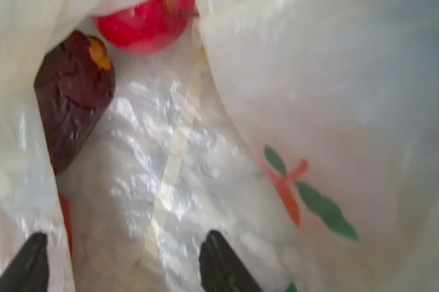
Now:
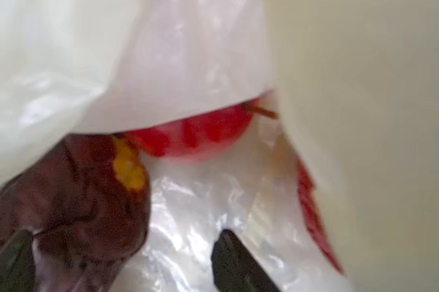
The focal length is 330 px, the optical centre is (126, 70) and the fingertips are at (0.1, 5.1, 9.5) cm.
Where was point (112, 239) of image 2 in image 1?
[85, 88]
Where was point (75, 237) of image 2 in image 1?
[64, 85]
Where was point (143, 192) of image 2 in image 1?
[110, 72]
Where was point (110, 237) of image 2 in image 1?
[83, 86]
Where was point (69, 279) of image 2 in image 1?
[60, 114]
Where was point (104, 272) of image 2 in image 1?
[82, 115]
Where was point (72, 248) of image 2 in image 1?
[62, 91]
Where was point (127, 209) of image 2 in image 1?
[98, 75]
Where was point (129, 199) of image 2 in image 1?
[100, 71]
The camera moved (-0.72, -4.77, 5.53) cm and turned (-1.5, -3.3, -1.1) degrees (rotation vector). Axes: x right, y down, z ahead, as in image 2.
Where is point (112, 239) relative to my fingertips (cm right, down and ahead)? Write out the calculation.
Same point in image 1: (85, 88)
Lens distortion: small
Without the rotation = (85, 88) rotated by (1.5, 3.3, 1.1) degrees = (104, 79)
Parallax in y = 79 − 239 = -160 px
Pixels from centre = 79 − 70 = 9 px
Depth = (focal length × move down − pixels from centre × move ahead) ÷ parallax = (330 × (-4.77) − 9 × 5.53) ÷ (-160) = (-1574.1 − 49.77) ÷ (-160) = -1623.87 ÷ (-160) = 10.1 cm
Right of the camera ≈ -0.4 cm
Down from the camera ≈ 4.8 cm
From the fingertips = (right, down, depth) − fingertips = (-0.4, 4.8, 10.1) − (0.1, 5.1, 9.5) = (-0.5, -0.3, 0.6) cm
Between the fingers? maybe
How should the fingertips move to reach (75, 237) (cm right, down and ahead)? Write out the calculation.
Same point in image 1: (64, 85)
Lens distortion: small
Without the rotation = (64, 85) rotated by (1.5, 3.3, 1.1) degrees = (83, 75)
Parallax in y = 75 − 237 = -162 px
Pixels from centre = 75 − 70 = 5 px
Depth = (focal length × move down − pixels from centre × move ahead) ÷ parallax = (330 × (-4.77) − 5 × 5.53) ÷ (-162) = (-1574.1 − 27.65) ÷ (-162) = -1601.75 ÷ (-162) = 9.9 cm
Right of the camera ≈ -1.5 cm
Down from the camera ≈ 4.7 cm
From the fingertips = (right, down, depth) − fingertips = (-1.5, 4.7, 9.9) − (0.1, 5.1, 9.5) = (-1.6, -0.4, 0.4) cm
Between the fingers? yes
